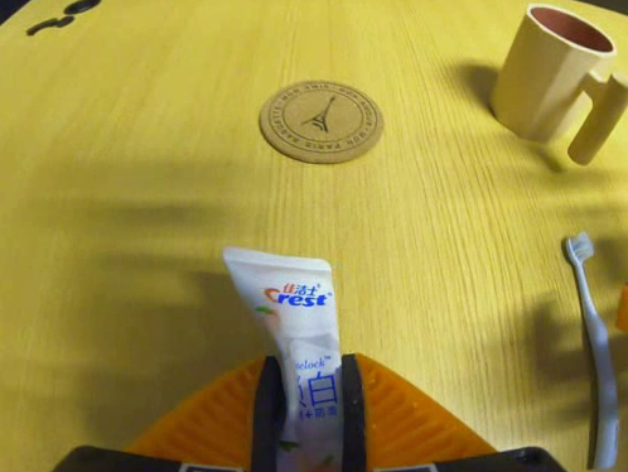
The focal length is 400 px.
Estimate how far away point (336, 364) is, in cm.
12.6
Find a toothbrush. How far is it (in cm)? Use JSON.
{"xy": [581, 249], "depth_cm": 23.3}
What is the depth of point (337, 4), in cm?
42.4
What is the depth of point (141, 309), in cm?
20.3
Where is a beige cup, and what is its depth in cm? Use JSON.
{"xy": [564, 53], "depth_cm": 22.0}
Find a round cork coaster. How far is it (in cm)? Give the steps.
Pixel: (318, 116)
Opposite edges: (260, 122), (381, 122)
Apparent span = 381 - 260 = 121 px
Real span ≈ 9.3 cm
Distance from the camera = focal length · real span / apparent span = 400 · 9.3 / 121 = 30.7 cm
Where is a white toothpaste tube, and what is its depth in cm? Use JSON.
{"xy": [284, 283], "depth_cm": 13.8}
